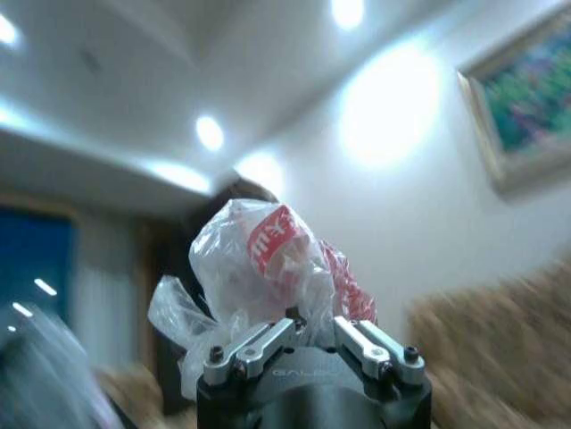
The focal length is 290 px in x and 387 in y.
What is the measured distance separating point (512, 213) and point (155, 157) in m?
2.63

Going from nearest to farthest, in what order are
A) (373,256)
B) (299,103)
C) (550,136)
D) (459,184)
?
1. (550,136)
2. (459,184)
3. (373,256)
4. (299,103)

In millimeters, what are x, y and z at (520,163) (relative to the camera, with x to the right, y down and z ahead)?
(1337, -241, 1643)

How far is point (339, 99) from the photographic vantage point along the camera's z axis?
234.9cm

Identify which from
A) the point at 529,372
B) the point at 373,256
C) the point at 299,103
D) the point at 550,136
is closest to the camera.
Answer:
the point at 529,372

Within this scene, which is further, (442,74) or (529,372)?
(442,74)

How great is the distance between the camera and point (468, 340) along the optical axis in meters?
1.45

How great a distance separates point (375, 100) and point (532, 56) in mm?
944

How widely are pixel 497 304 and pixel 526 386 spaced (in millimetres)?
276

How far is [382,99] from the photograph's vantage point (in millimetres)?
2226

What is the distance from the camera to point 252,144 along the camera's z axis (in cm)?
270.8

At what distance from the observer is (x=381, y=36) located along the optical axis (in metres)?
1.94

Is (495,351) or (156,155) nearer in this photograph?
(495,351)

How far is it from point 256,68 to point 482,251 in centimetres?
175.1

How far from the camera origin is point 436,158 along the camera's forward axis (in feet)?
6.42

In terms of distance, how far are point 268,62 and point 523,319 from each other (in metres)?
1.88

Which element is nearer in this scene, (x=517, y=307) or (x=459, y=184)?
(x=517, y=307)

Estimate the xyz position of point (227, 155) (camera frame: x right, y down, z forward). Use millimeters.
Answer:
(-577, -455, 2779)

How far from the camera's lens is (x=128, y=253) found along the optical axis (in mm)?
3183

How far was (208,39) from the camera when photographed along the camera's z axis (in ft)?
6.23

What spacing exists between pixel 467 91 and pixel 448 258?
81.3 centimetres

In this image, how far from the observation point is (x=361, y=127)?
235.1 centimetres

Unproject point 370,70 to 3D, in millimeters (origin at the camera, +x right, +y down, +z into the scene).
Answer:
(588, -793, 2048)
